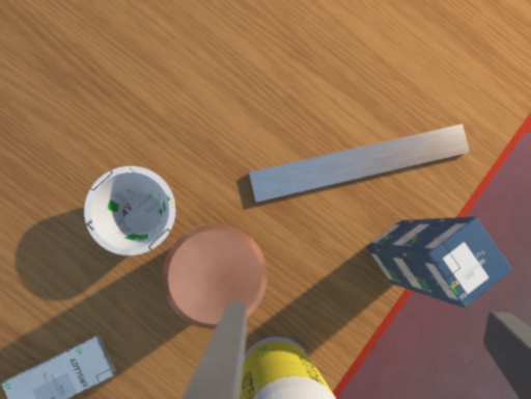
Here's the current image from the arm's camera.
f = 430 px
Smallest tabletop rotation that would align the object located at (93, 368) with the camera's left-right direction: 26°
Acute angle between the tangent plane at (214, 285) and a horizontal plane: 0°
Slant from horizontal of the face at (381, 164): 0°
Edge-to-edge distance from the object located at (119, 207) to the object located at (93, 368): 8.5 cm
